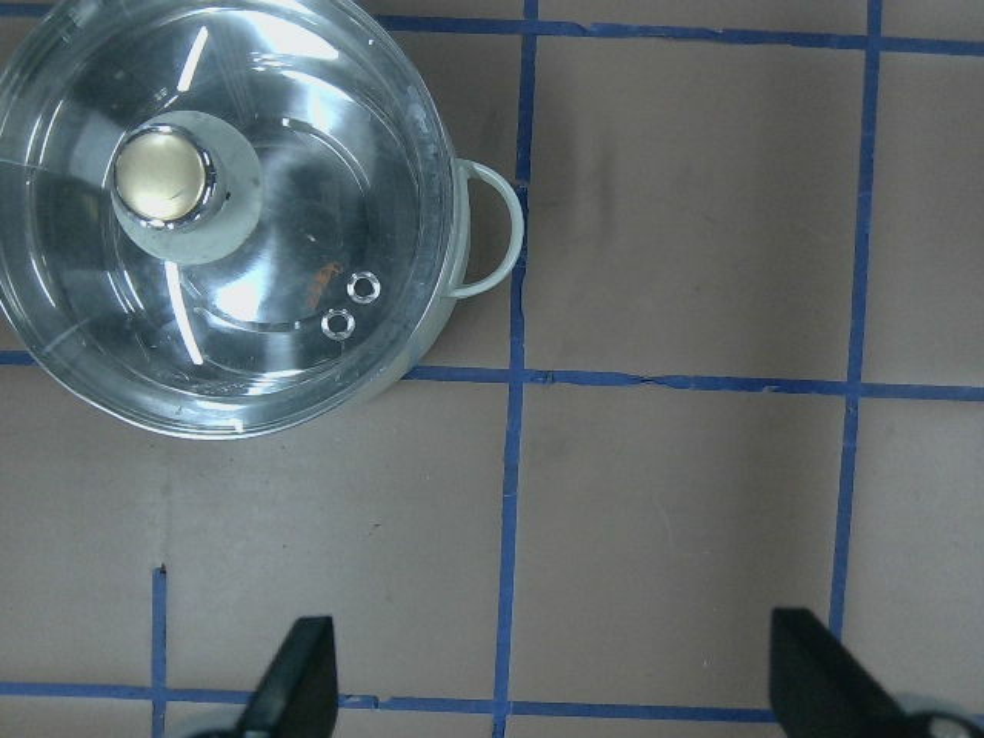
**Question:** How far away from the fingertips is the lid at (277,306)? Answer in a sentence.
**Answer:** The gap between the jaw tips and the lid at (277,306) is about 28.8 cm.

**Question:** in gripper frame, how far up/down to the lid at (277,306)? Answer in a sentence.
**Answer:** The TCP, moving up or down in gripper coordinates to center on the lid at (277,306), needs to go 6.6 cm up.

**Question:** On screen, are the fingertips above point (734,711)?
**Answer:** Yes.

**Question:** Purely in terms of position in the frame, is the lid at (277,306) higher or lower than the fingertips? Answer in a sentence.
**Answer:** The lid at (277,306) is higher in the frame.

